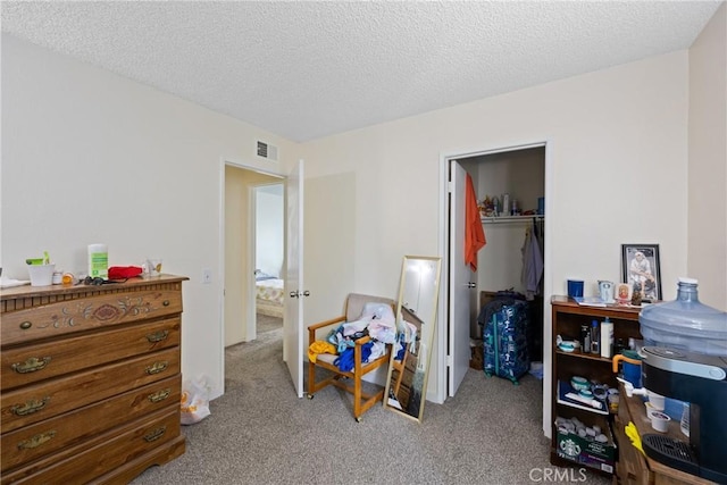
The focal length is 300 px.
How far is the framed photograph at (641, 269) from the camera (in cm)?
184.8
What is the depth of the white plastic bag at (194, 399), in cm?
233.2
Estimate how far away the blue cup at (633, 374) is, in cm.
148.2
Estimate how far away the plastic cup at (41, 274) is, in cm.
156.8
